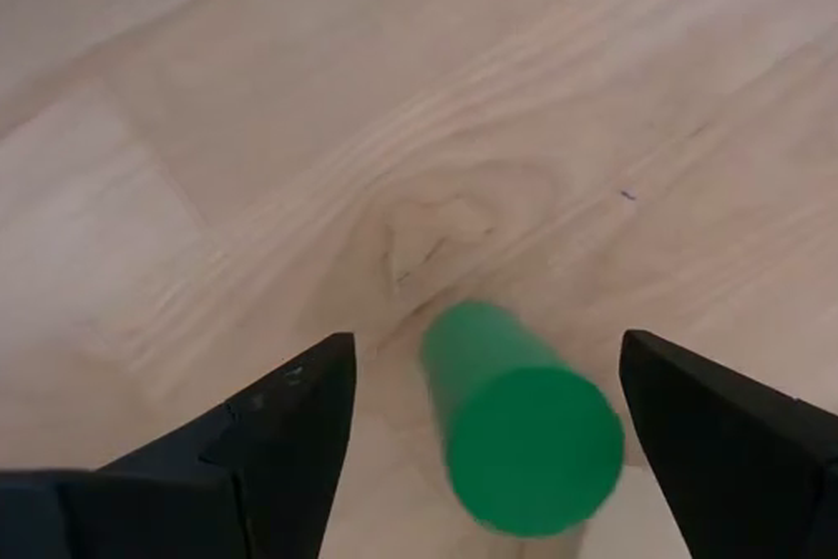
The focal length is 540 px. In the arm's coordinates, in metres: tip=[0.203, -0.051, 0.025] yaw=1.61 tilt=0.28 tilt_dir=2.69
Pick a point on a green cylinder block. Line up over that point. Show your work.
Green cylinder block: at (513, 422)
Going straight down, the gripper lands at: (483, 359)
Offset right in the image ≈ 0.001 m
Offset up in the image ≈ -0.005 m
Image right, in the arm's axes = (cos(yaw), sin(yaw)) = (cos(1.61), sin(1.61)) = (-0.039, 0.999)
Image up, in the arm's axes = (-sin(yaw), cos(yaw)) = (-0.999, -0.039)
Move = offset right × image right + offset up × image up = 0.001 × (-0.039, 0.999) + (-0.005) × (-0.999, -0.039) = (0.005, 0.001) m
Target = tip + move = (0.203, -0.051) + (0.005, 0.001) = (0.208, -0.050) m
Length of the move = √(0.005² + 0.001²) = 0.005 m
Already lined up (within 0.02 m)? 0.005 < 0.02, so yes
